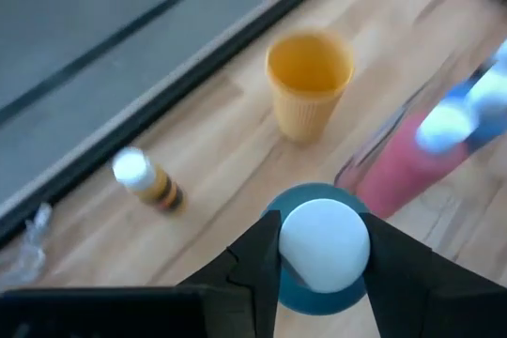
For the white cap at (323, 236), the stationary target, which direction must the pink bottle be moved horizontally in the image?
Left.
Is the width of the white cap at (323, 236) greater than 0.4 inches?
Yes.
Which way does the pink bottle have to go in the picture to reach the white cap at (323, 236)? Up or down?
Down.
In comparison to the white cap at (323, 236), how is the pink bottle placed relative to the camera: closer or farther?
Farther.
